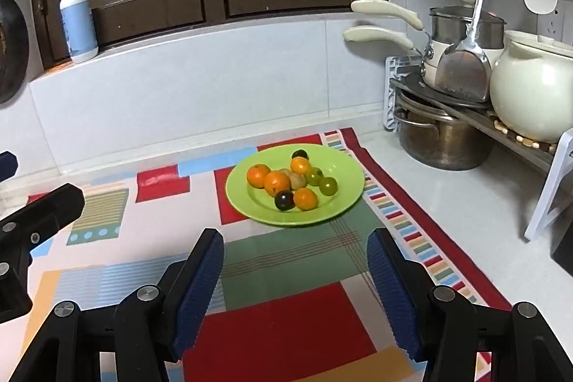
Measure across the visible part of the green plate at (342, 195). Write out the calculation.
Real size ≈ 21.9 cm
Edges: (224, 187), (364, 183)
Size in the image = √((364 - 224)² + (187 - 183)²) = 140 px
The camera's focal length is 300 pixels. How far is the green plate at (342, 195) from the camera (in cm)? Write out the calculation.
Distance from the camera = focal length · real size / size in the image = 300 · 21.9 / 140 = 46.9 cm
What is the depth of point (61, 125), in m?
0.458
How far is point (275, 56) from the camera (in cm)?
53.3
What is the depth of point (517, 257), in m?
0.307
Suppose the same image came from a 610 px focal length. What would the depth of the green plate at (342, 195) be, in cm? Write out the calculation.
Distance from the camera = focal length · real size / size in the image = 610 · 21.9 / 140 = 95.4 cm
